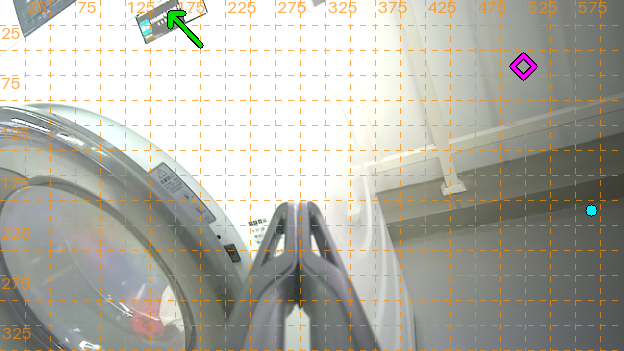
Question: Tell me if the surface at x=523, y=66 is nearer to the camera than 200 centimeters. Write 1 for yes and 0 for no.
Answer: 1

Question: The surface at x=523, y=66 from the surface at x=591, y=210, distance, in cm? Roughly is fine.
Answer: Roughly 46 centimeters

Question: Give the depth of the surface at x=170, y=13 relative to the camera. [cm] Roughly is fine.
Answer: Roughly 26 centimeters

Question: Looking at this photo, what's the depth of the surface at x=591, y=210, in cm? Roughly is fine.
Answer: Roughly 96 centimeters

